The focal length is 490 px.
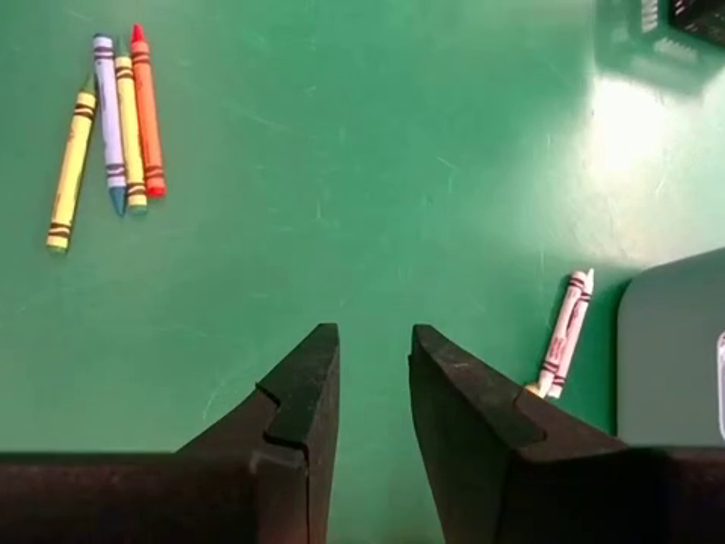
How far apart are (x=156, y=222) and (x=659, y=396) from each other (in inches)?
12.13

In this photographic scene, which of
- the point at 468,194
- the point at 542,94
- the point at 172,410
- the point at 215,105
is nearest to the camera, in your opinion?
the point at 172,410

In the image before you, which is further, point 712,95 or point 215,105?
point 712,95

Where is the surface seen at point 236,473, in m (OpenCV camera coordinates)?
(-0.009, 0.014, 0.034)

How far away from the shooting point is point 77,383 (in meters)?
0.225

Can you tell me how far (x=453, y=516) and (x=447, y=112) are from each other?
0.922ft

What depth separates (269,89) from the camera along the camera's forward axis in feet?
0.906

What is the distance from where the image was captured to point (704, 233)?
401mm

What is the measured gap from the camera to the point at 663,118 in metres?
0.398

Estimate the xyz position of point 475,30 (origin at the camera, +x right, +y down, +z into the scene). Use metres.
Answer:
(0.076, -0.163, 0.336)

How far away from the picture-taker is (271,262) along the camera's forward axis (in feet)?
0.873

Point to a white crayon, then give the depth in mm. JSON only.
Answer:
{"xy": [564, 328], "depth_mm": 328}

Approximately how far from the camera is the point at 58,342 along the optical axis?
22.3cm

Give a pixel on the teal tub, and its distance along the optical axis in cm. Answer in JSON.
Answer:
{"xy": [724, 363], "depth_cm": 27.0}

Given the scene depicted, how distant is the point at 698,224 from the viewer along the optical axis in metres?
0.400

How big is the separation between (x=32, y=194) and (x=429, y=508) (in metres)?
0.270

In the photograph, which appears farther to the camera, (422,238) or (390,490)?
(422,238)

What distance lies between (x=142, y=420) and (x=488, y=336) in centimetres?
20.5

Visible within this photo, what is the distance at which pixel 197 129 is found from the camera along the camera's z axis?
10.17 inches
